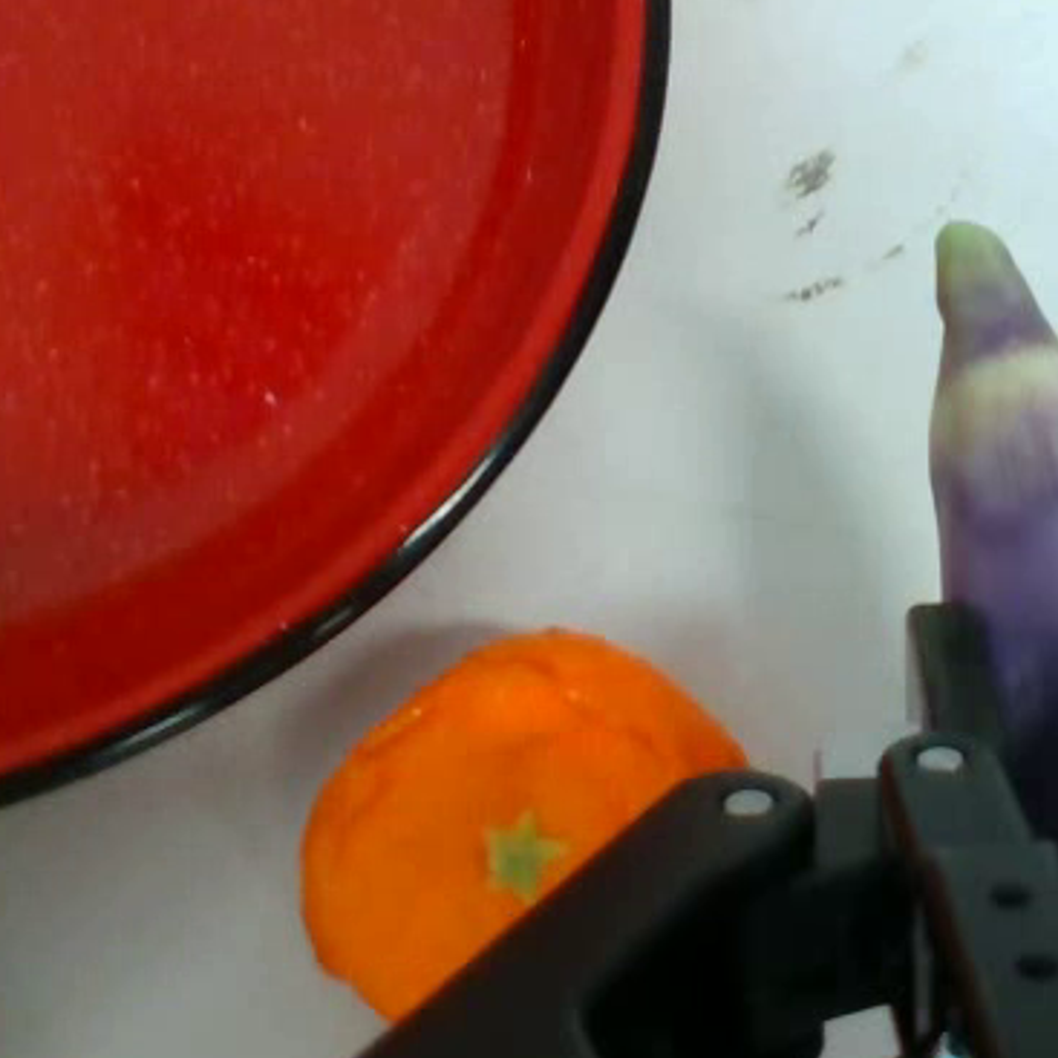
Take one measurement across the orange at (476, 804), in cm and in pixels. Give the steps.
Real size ≈ 5.3 cm
Edges: (308, 929), (658, 671)
Apparent size = √((658 − 308)² + (929 − 671)²) = 435 px
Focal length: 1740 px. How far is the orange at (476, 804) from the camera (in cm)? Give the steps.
Distance = focal length × real size / apparent size = 1740 × 5.3 / 435 = 21.2 cm
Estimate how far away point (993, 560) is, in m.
0.195
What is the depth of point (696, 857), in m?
0.138
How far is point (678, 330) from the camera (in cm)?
28.8
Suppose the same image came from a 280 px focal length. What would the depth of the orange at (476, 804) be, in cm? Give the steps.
Distance = focal length × real size / apparent size = 280 × 5.3 / 435 = 3.4 cm
